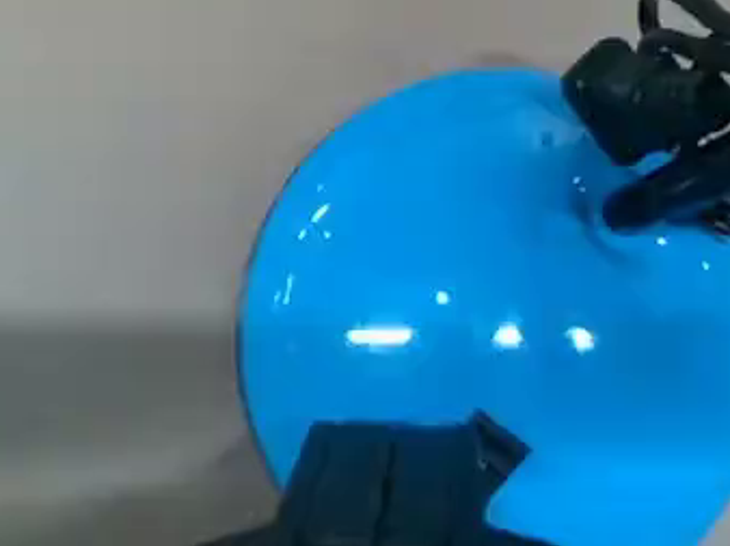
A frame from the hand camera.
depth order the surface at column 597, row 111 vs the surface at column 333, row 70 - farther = the surface at column 333, row 70
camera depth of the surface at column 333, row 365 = 20.6 cm
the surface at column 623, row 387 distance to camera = 21.5 cm
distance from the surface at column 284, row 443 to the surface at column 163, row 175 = 7.2 cm
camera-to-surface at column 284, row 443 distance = 20.2 cm
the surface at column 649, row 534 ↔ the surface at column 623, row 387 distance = 3.7 cm
